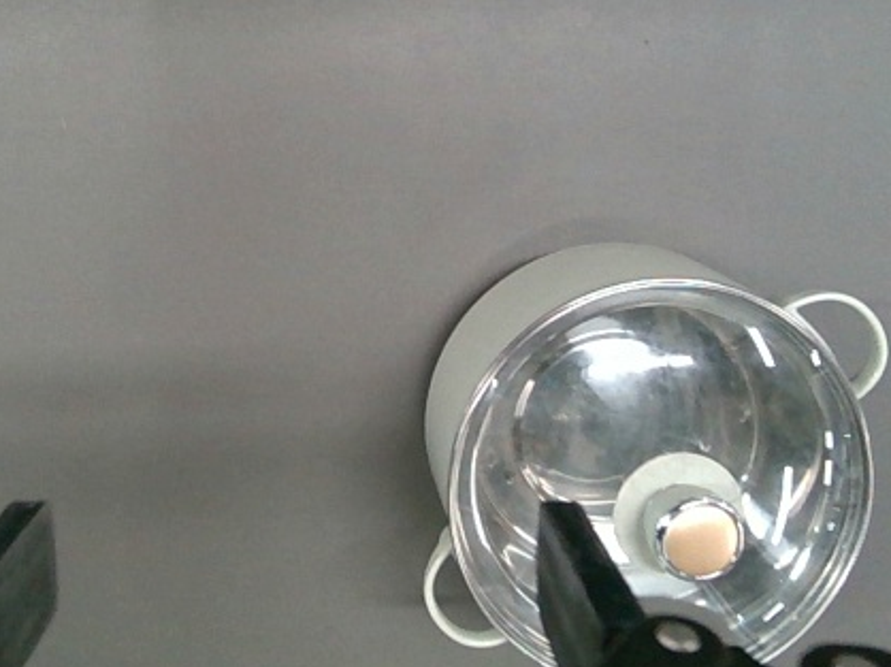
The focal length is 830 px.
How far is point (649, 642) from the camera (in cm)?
10.4
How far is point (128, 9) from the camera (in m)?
0.56
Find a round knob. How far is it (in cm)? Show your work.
Pixel: (700, 535)
Endpoints: (655, 538), (742, 538)
Span in pixels = 742 - 655 = 87 px
Real span ≈ 4.5 cm
Depth = focal length · real span / span in pixels = 830 · 4.5 / 87 = 42.9 cm
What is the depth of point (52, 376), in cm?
59.3
